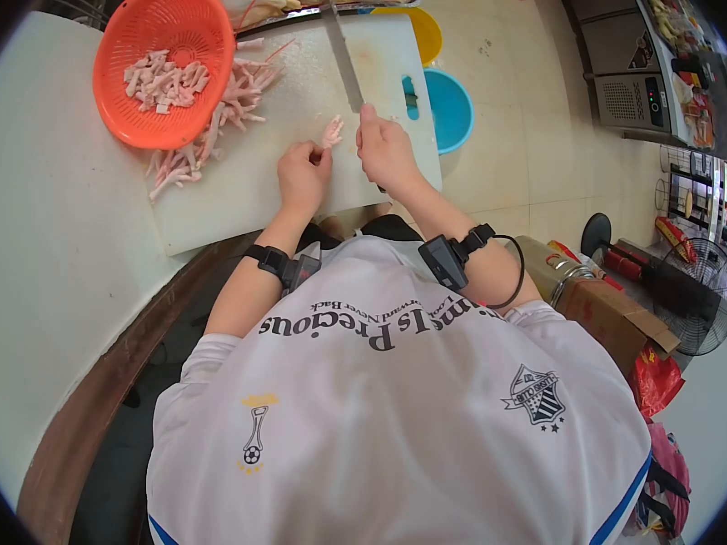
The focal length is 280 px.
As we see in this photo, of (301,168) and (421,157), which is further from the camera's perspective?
(421,157)

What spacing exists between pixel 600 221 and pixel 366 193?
2241mm

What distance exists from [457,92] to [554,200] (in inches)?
44.39

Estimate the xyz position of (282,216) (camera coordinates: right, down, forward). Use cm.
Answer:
(-11.9, -8.3, 39.3)

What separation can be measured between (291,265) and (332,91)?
12.82 inches

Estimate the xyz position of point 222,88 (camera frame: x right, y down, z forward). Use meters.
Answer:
(-0.202, -0.265, 0.298)

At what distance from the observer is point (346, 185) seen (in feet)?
1.652

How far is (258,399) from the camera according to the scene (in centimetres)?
18.9

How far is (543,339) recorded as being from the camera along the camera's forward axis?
9.72 inches

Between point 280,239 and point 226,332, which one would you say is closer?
point 226,332

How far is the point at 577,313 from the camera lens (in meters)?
0.896

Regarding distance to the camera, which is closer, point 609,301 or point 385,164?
point 385,164

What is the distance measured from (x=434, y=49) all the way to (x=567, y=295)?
1.162m

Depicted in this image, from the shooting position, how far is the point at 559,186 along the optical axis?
149.1 centimetres

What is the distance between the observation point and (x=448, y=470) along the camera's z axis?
13.1cm

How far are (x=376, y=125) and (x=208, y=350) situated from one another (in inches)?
13.77

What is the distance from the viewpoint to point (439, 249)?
1.050ft

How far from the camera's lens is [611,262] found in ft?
5.491

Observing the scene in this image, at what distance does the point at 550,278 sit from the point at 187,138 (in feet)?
4.932

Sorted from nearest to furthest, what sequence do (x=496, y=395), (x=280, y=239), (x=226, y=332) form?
(x=496, y=395)
(x=226, y=332)
(x=280, y=239)

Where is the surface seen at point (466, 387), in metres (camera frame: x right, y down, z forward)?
(0.074, 0.083, 0.180)

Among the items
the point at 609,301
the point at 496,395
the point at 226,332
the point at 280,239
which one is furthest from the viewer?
the point at 609,301

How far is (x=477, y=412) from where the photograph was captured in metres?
0.160
